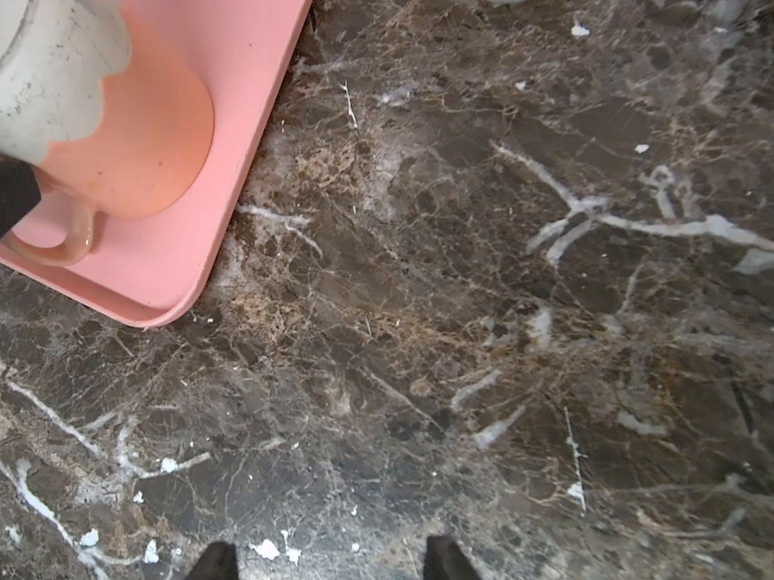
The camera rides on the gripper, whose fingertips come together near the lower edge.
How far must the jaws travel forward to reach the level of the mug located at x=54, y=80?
I'd say 12.9 cm.

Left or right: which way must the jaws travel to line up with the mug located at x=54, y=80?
left

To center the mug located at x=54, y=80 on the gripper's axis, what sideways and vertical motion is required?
Shift 10.3 cm left and 8.3 cm up.

